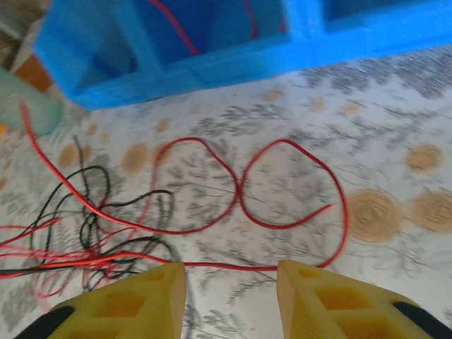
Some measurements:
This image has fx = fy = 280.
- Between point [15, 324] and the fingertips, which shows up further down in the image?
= point [15, 324]
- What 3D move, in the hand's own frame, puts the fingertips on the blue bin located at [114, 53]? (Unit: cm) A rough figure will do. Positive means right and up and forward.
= (-17, +6, +37)
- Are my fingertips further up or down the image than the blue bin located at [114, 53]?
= down
